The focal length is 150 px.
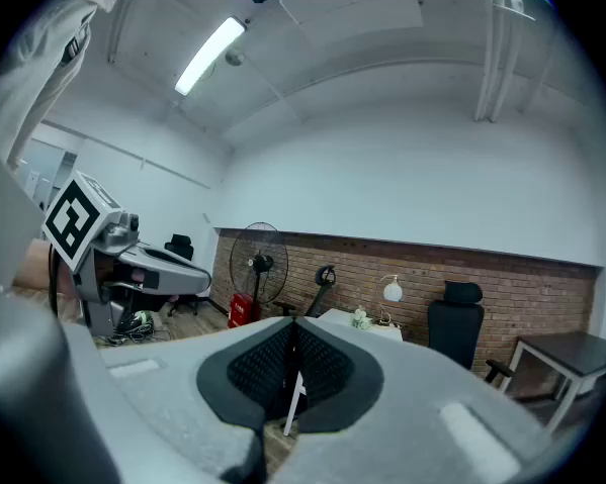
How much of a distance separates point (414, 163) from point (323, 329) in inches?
63.93

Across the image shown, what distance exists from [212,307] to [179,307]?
0.572 m

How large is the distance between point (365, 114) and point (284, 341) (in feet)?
7.249

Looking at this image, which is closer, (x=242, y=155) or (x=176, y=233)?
(x=176, y=233)

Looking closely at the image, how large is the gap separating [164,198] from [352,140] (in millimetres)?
2815

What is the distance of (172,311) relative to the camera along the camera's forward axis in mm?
1773

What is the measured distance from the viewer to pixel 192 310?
6.640 feet

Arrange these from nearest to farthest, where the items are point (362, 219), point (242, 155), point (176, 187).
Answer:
point (362, 219), point (176, 187), point (242, 155)

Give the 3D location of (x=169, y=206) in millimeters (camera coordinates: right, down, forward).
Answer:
(-2154, -579, 1958)

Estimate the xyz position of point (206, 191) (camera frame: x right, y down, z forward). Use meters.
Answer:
(-1.780, -0.947, 2.480)

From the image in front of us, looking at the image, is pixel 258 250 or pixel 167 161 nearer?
pixel 258 250

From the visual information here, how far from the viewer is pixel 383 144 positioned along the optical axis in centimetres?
128.9

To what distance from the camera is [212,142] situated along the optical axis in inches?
95.00

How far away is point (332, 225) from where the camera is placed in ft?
4.726

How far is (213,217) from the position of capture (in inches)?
104.27

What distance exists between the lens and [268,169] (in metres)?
2.090

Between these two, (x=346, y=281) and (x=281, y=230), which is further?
(x=281, y=230)

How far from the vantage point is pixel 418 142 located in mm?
1114

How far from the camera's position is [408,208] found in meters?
1.115

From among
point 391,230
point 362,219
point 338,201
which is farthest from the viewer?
point 338,201

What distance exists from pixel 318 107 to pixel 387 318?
103.68 inches

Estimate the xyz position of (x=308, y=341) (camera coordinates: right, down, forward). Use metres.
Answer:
(0.004, 0.065, 0.090)

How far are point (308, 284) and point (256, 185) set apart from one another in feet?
5.274
